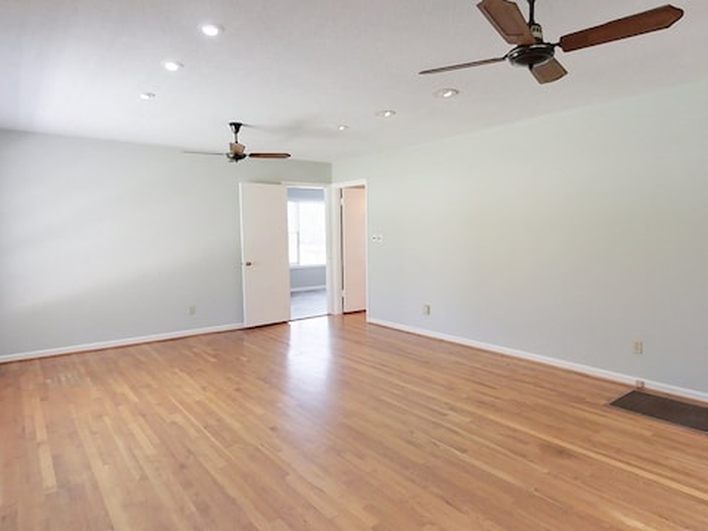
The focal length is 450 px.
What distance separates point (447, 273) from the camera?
17.7 ft

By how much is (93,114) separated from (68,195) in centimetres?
141

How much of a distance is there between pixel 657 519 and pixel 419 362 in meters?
2.66

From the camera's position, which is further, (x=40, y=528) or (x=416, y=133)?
(x=416, y=133)

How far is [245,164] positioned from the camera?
20.7 feet

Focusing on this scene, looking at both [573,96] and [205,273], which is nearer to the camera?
[573,96]

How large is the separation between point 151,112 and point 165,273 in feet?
7.61

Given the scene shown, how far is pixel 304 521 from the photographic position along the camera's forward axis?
2149 mm

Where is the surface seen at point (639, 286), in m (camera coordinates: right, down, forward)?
(2.39, 0.18, 3.75)

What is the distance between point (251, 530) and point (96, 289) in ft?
13.7

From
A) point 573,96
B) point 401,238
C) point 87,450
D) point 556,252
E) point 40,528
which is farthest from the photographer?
point 401,238

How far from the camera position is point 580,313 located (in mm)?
4161

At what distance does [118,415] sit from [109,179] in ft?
9.94

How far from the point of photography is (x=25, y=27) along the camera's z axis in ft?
7.75

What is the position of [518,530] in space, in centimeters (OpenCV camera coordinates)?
(75, 120, 205)

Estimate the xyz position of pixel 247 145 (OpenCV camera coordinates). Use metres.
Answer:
(-1.30, -1.46, 5.53)

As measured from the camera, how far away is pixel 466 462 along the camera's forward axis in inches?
104

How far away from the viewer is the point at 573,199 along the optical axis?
13.6 ft

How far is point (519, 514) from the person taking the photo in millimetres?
2161

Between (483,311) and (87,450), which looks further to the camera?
(483,311)

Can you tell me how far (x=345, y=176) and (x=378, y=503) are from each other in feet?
17.2

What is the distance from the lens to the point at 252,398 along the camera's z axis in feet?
12.1

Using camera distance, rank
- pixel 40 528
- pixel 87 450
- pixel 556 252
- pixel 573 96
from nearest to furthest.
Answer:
1. pixel 40 528
2. pixel 87 450
3. pixel 573 96
4. pixel 556 252
